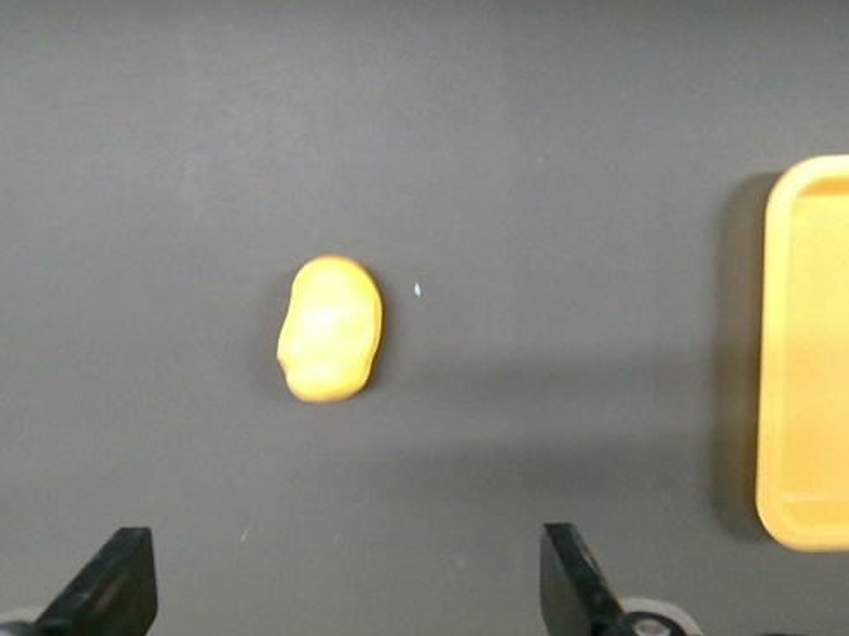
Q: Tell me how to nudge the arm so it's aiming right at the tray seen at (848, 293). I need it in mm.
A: right: 324 millimetres, up: 54 millimetres
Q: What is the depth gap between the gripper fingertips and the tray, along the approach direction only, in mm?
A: 294 millimetres
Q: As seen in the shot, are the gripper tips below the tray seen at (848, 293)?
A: yes
